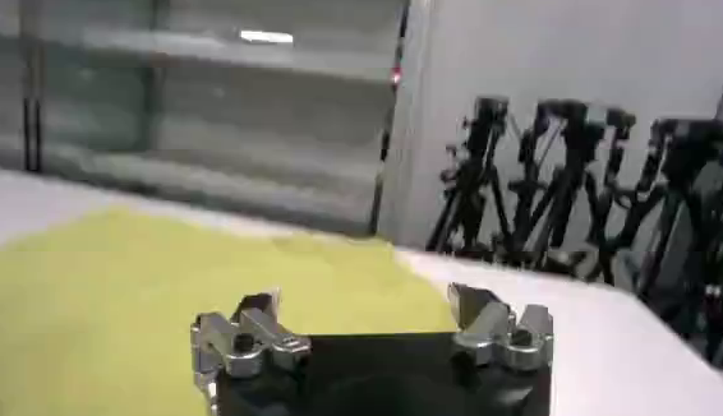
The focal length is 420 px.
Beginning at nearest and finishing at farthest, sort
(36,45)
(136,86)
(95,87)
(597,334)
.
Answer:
(597,334), (36,45), (95,87), (136,86)

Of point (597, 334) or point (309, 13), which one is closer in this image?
point (597, 334)

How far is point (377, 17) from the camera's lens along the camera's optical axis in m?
1.404

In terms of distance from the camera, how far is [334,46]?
1437 millimetres

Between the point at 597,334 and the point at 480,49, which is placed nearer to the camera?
the point at 597,334

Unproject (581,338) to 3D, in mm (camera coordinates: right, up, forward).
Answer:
(188, -111, 359)

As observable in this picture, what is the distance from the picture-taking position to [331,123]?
58.85 inches

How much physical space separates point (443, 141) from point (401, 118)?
1.930 feet

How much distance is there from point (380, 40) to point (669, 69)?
989mm

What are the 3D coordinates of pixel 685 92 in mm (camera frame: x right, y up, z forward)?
(1100, 392, 1428)

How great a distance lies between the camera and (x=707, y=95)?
142.0 cm

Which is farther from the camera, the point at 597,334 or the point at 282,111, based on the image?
the point at 282,111

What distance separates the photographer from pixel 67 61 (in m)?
1.177

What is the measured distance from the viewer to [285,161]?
119.3 centimetres

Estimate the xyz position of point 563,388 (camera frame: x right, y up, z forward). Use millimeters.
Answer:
(142, -126, 294)

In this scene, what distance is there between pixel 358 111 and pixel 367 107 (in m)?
0.034

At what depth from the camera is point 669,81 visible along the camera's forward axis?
1437 mm

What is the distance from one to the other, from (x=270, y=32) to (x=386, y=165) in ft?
2.617

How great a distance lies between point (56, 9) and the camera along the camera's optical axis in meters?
1.120

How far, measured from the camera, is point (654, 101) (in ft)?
4.711

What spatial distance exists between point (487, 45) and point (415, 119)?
13.80 inches

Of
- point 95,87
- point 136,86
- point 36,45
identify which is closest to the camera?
point 36,45

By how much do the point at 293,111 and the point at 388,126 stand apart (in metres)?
0.620
